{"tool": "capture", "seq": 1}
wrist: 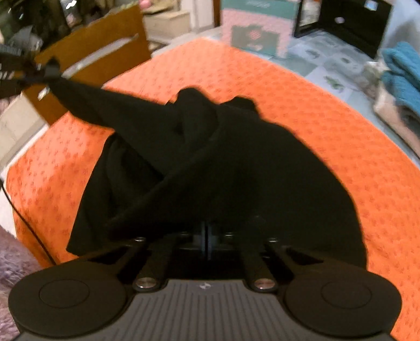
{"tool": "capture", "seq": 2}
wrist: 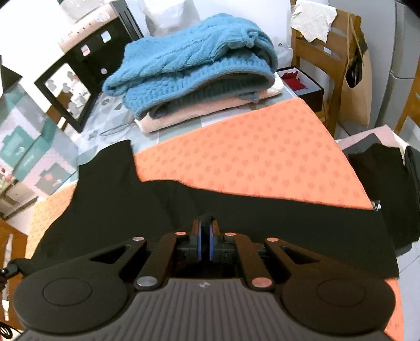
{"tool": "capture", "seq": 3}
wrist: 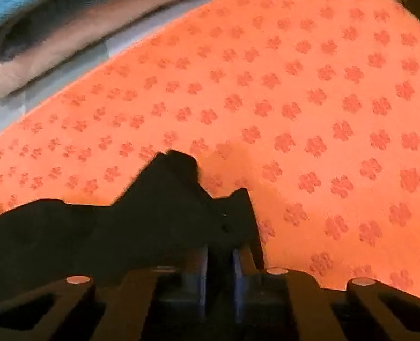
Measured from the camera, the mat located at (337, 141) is twenty-one centimetres away.
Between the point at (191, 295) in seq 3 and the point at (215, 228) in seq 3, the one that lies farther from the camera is the point at (215, 228) in seq 3.
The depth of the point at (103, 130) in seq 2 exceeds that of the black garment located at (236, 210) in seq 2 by twenty-seven centimetres.
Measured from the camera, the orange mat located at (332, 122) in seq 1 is twenty-nine centimetres away.
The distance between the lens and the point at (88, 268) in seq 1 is six centimetres.
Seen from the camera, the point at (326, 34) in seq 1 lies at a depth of fifty-six centimetres.
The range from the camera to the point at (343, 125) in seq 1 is twenty-nine centimetres.
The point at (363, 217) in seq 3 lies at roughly nineteen centimetres from the camera.
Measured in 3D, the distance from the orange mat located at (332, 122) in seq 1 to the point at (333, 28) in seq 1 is sixty-four centimetres.
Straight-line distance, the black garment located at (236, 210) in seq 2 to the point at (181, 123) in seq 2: twenty-four centimetres.
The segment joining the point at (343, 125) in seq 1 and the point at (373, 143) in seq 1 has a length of seven centimetres.
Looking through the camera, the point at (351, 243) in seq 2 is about eighteen centimetres away.
